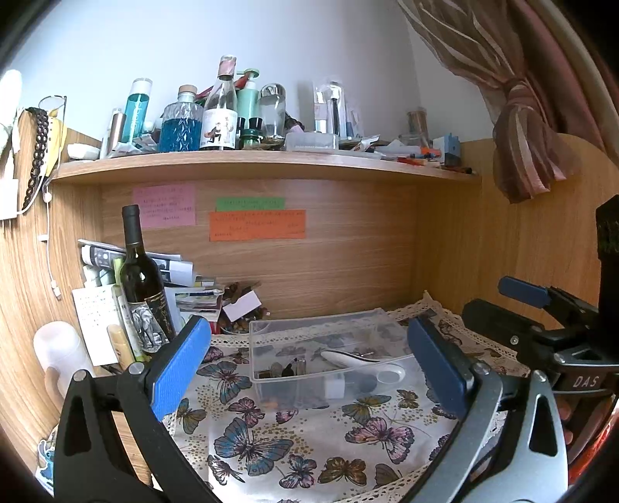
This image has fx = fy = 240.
How far off is the surface at [442, 94] from whoever took this picture?
Options: 246 mm | 471 mm | 129 mm

471 mm

How far off is the surface at [208, 91] from whoever took this picture?
Options: 337 mm | 591 mm | 1035 mm

337 mm

How far off is the surface at [433, 291] from whoever took this picture?
Options: 544 mm | 348 mm

544 mm

How far off is the surface at [183, 409] from whoever took this picture?
Options: 138 mm | 442 mm | 77 mm | 247 mm

247 mm

